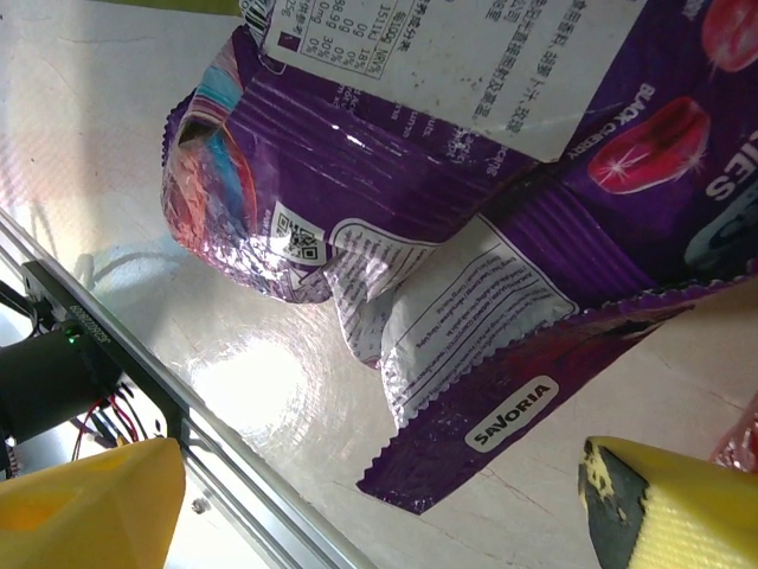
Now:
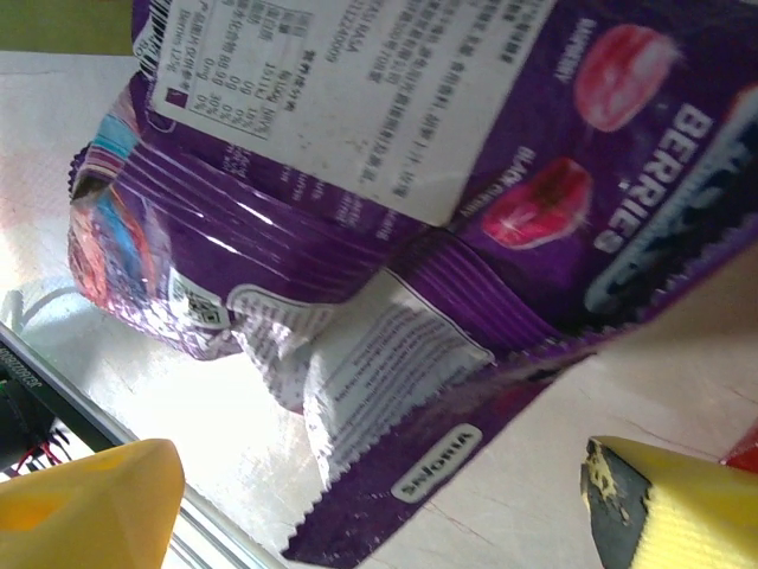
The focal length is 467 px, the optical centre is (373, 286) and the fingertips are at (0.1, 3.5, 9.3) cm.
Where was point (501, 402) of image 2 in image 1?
[584, 355]
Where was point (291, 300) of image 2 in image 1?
[395, 235]
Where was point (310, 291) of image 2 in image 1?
[415, 226]
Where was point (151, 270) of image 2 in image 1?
[254, 207]
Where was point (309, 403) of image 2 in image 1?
[388, 350]
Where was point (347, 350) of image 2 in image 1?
[432, 297]
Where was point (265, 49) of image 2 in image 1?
out of view
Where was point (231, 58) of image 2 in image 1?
[346, 2]
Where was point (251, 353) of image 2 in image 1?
[340, 295]
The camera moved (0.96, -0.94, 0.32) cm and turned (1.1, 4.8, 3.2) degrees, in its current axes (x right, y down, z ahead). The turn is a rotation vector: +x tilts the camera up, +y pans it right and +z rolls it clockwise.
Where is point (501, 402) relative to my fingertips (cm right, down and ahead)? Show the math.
Same point in image 1: (584, 355)
Lens distortion: small
Without the rotation = (584, 355) rotated by (-1.1, -4.8, -3.2) degrees = (543, 351)
Parallax in y = 351 - 402 = -51 px
Pixels from centre = 351 - 286 = 65 px
Depth = (focal length × move down - pixels from centre × move ahead) / parallax = (467 × (-0.94) - 65 × 0.32) / (-51) = (-438.98 - 20.8) / (-51) = -459.78 / (-51) = 9.0 cm
Right of the camera = (x - centre x) × depth / focal length = (501 - 373) × 9.0 / 467 = 2.5 cm
Down from the camera = (y - centre y) × depth / focal length = (402 - 286) × 9.0 / 467 = 2.2 cm
Offset = (right, down, depth) - fingertips = (2.5, 2.2, 9.0) - (0.1, 3.5, 9.3) = (2.4, -1.3, -0.3) cm
Between the fingers? maybe
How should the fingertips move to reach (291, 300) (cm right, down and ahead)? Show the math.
Same point in image 1: (395, 235)
Lens distortion: small
Without the rotation = (395, 235) rotated by (-1.1, -4.8, -3.2) degrees = (353, 244)
Parallax in x = 353 - 291 = 62 px
Pixels from centre = 353 - 373 = -20 px
Depth = (focal length × move right - pixels from centre × move ahead) / parallax = (467 × 0.96 - (-20) × 0.32) / 62 = (448.32 - (-6.4)) / 62 = 454.72 / 62 = 7.3 cm
Right of the camera = (x - centre x) × depth / focal length = (291 - 373) × 7.3 / 467 = -1.3 cm
Down from the camera = (y - centre y) × depth / focal length = (300 - 286) × 7.3 / 467 = 0.2 cm
Offset = (right, down, depth) - fingertips = (-1.3, 0.2, 7.3) - (0.1, 3.5, 9.3) = (-1.4, -3.3, -2.0) cm
Between the fingers? no
